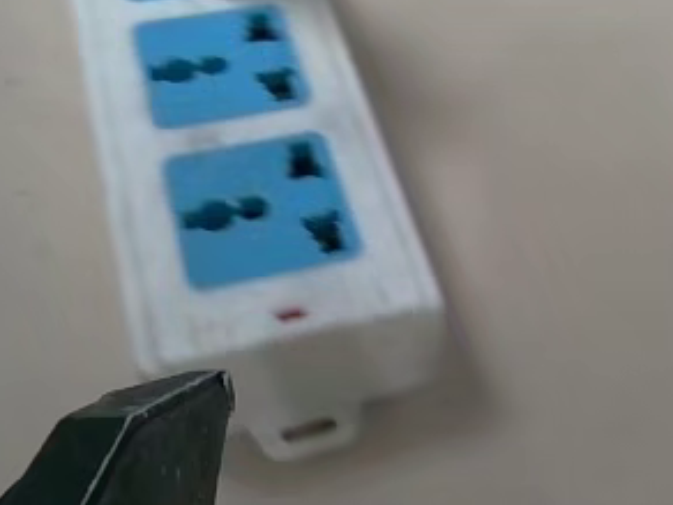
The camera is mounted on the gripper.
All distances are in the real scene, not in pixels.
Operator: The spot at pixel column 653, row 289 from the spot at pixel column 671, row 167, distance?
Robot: 4.1 cm
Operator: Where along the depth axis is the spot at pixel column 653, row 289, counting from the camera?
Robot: 21.6 cm
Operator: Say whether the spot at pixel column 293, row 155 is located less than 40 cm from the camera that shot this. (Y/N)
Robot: Y
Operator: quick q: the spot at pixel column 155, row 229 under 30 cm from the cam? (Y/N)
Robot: Y
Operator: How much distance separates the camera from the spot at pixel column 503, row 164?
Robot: 23.8 cm
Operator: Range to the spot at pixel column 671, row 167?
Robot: 23.9 cm
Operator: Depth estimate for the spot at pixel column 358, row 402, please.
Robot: 18.9 cm
